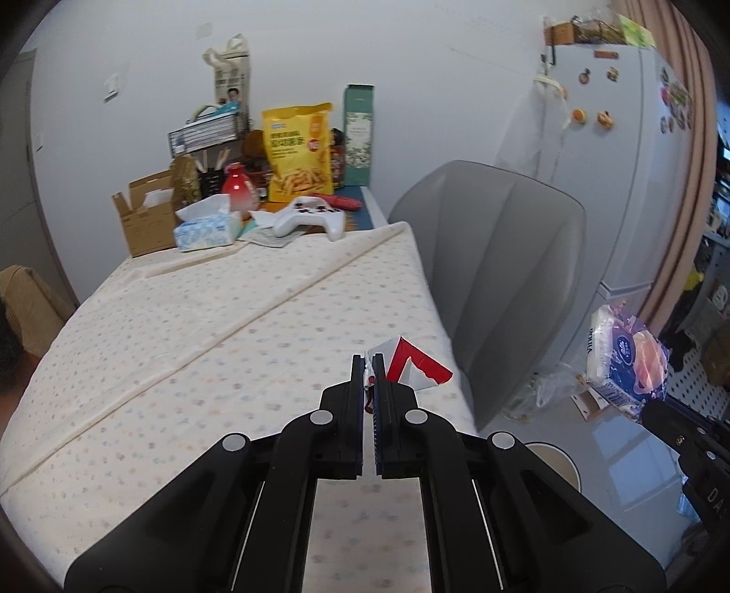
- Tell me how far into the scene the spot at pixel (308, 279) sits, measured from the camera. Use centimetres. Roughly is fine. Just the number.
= 42
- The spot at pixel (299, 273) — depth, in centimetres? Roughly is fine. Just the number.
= 42
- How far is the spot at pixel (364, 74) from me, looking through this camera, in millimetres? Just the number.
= 744
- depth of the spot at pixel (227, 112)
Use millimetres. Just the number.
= 664
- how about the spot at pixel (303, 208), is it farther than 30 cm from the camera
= yes
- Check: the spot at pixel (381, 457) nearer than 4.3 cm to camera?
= no
